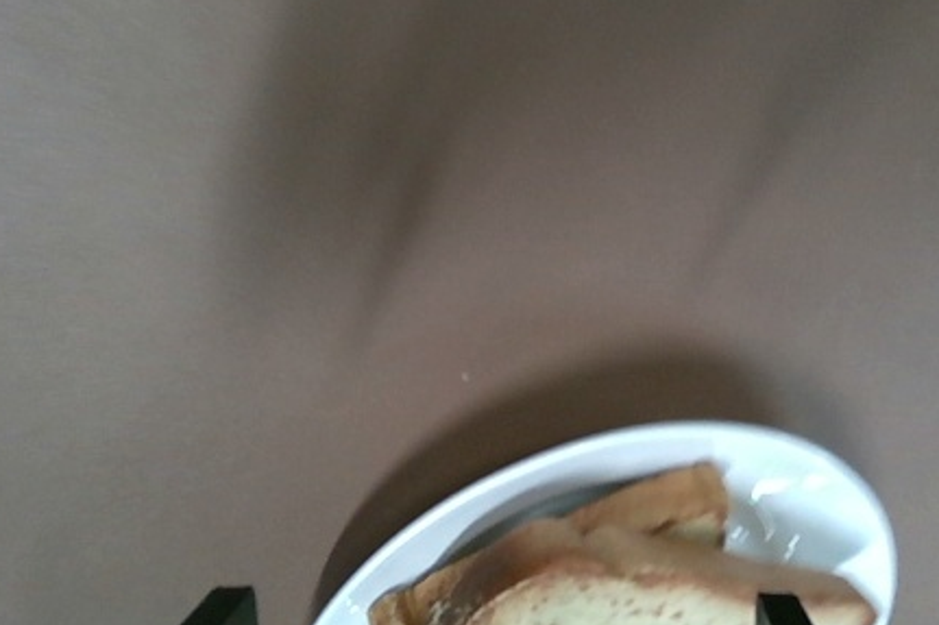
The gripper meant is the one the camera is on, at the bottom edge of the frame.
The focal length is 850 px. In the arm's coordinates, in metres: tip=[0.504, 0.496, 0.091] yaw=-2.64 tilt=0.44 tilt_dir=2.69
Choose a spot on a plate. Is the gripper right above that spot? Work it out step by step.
Plate: pixel (798, 504)
Spot straight below the gripper: (440, 362)
Offset right in the image: about 0.114 m
Offset up in the image: about -0.063 m
Image right, in the arm's axes = (cos(yaw), sin(yaw)) = (cos(-2.64), sin(-2.64)) = (-0.877, -0.481)
Image up, in the arm's axes = (-sin(yaw), cos(yaw)) = (0.481, -0.877)
Move = offset right * image right + offset up * image up = 0.114 * (-0.877, -0.481) + (-0.063) * (0.481, -0.877) = (-0.130, 0.000) m
New position = tip + move = (0.504, 0.496) + (-0.130, 0.000) = (0.374, 0.496) m
Length of the move = sqrt((-0.130)^2 + 0.000^2) = 0.130 m
Lined up (within 0.02 m)? 0.130 >= 0.02, so no
